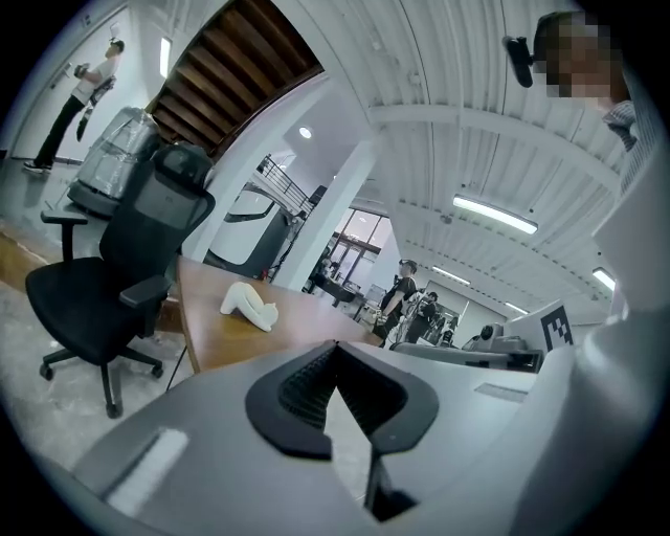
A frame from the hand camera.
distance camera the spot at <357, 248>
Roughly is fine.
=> about 6.1 m
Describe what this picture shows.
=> A fisheye view from a gripper shows a large white indoor space with a black office chair, a wooden table, a brown staircase overhead and several people around the room.
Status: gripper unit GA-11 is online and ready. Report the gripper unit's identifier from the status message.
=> GA-11
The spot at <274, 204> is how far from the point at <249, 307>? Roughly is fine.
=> about 1.4 m
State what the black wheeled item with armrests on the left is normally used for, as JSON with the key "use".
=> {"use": "sitting on"}
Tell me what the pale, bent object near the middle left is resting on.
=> The pale, bent object is on the wooden table.
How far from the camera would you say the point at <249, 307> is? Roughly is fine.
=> about 0.4 m
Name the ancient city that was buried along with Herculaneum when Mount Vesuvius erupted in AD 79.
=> The city was Pompeii.
